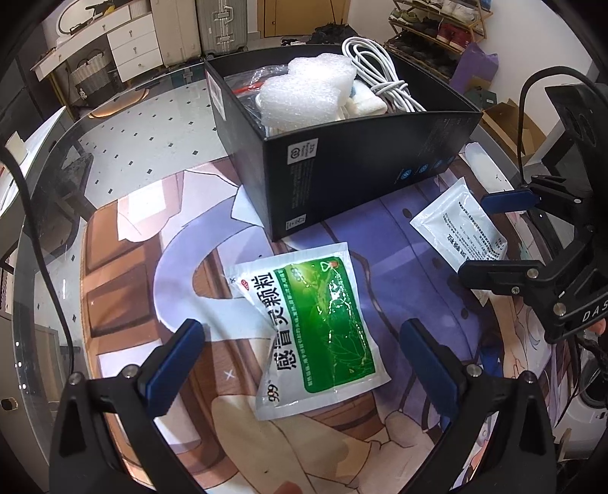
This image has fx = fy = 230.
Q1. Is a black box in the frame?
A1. yes

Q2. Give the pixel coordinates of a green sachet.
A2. 308,331

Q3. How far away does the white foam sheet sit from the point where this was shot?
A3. 3.3 inches

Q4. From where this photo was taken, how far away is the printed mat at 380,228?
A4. 5.8 inches

